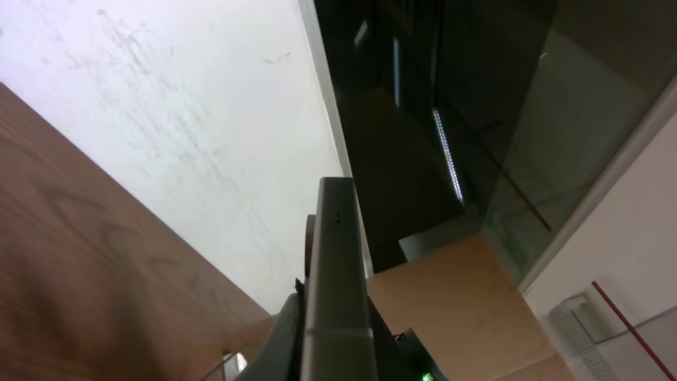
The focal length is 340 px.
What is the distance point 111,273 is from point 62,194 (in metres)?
0.119

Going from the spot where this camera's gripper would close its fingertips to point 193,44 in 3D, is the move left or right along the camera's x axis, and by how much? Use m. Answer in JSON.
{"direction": "left", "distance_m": 0.188}

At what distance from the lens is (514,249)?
2069 millimetres

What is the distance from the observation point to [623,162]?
1178 millimetres

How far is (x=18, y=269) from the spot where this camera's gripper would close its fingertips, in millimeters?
392

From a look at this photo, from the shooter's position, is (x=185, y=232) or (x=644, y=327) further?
(x=644, y=327)

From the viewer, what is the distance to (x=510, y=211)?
192.8 centimetres

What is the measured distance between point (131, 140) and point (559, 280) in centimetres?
246.2

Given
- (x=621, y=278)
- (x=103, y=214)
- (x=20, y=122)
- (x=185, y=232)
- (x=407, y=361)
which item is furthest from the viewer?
(x=621, y=278)

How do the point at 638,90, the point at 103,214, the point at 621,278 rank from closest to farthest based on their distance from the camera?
the point at 103,214, the point at 638,90, the point at 621,278

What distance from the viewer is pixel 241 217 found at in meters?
0.721

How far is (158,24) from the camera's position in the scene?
40.3 centimetres

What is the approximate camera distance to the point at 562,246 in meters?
1.663

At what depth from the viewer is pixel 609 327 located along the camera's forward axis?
250.9 cm

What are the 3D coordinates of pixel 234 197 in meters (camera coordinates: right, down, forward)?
(-0.209, 0.012, 0.669)

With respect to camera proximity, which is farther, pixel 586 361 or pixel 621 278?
pixel 586 361

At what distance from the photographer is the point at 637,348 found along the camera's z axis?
2375 mm

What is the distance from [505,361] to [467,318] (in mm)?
141

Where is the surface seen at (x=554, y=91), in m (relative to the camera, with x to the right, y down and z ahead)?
(0.813, -0.379, 1.299)

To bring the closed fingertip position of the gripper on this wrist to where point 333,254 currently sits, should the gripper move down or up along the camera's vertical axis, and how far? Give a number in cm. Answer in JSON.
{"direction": "up", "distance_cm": 1.7}

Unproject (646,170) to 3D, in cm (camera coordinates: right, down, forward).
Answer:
(108.1, -7.1, 120.4)

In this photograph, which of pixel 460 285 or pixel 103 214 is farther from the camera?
pixel 460 285

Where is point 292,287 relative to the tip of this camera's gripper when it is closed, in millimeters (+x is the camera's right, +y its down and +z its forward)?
(-150, 262, 959)

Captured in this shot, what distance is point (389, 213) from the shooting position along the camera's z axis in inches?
48.09

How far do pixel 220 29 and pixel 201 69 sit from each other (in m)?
0.062

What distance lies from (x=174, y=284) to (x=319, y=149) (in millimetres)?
358

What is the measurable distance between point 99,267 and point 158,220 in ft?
0.661
